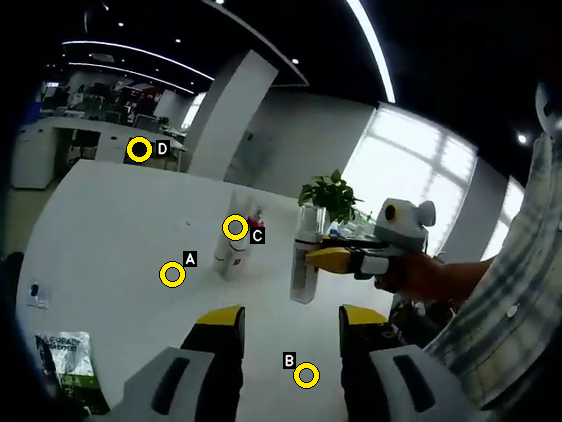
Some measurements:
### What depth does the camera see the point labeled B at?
22.2 centimeters

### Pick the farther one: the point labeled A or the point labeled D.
The point labeled D

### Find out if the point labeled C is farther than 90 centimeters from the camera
No

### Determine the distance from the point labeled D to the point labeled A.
300.4 centimeters

